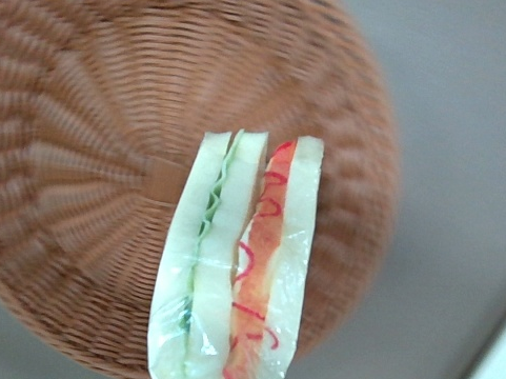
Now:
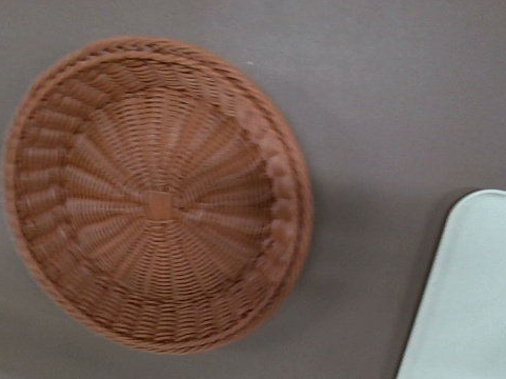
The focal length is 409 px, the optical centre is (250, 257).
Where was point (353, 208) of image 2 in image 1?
[423, 242]
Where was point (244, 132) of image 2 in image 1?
[307, 104]
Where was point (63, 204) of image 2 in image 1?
[25, 148]
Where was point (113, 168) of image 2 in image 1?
[108, 113]
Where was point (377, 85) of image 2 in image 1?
[505, 85]
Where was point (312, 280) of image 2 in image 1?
[343, 320]
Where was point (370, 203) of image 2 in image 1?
[447, 240]
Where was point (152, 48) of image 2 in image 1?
out of view
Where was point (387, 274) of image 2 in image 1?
[440, 332]
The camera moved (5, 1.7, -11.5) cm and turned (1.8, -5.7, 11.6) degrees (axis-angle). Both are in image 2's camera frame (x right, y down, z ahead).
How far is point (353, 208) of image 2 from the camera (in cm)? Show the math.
Match in image 1: (423, 242)
Lens distortion: small
Corrected for the turn = (423, 242) rotated by (-1.8, 5.7, -11.6) degrees = (467, 214)
Shift in x = 467 − 353 = 114 px
Pixels from centre = 467 − 250 = 217 px
Depth = (focal length × move right − pixels from centre × move ahead) ÷ shift = (409 × 5 − 217 × (-11.5)) ÷ 114 = (2045 − (-2495.5)) ÷ 114 = 4540.5 ÷ 114 = 39.8 cm
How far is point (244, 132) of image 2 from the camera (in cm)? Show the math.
Match in image 1: (307, 104)
Lens distortion: small
Corrected for the turn = (307, 104) rotated by (-1.8, 5.7, -11.6) degrees = (317, 104)
Shift in x = 317 − 244 = 73 px
Pixels from centre = 317 − 250 = 67 px
Depth = (focal length × move right − pixels from centre × move ahead) ÷ shift = (409 × 5 − 67 × (-11.5)) ÷ 73 = (2045 − (-770.5)) ÷ 73 = 2815.5 ÷ 73 = 38.6 cm
